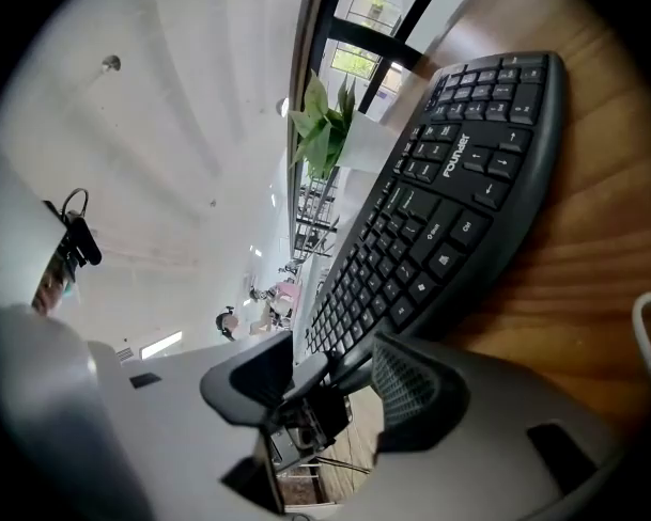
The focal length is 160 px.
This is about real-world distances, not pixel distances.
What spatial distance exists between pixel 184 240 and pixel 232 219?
1.428 meters

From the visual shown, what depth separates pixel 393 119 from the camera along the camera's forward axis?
0.928 ft

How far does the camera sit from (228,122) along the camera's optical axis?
3.177m

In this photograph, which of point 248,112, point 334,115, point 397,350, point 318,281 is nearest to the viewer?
point 397,350

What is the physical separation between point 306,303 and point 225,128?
5.059 m

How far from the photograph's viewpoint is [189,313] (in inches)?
137.45

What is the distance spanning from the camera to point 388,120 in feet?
1.022

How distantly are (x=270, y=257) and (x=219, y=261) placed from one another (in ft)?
5.092

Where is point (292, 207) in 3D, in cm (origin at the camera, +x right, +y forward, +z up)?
(-26.1, 121.8, 41.4)

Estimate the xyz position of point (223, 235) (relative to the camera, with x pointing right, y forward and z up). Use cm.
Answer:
(-281.7, 405.5, 67.9)

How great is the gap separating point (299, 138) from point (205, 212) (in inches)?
176.25

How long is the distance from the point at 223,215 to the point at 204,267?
1.514 m

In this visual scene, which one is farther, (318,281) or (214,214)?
(214,214)

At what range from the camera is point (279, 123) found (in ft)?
14.755

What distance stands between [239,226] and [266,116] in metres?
3.856

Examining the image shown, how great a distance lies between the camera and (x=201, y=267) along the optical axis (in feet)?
12.152

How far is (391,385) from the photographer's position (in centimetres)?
7.4

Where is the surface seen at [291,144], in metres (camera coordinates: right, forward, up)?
(-0.146, 0.580, 0.483)

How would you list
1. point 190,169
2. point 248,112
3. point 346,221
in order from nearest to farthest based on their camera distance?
1. point 346,221
2. point 190,169
3. point 248,112

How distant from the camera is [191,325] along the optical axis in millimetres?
3513

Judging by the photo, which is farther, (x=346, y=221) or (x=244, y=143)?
(x=244, y=143)

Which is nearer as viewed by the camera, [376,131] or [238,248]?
[376,131]

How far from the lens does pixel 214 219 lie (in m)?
3.831
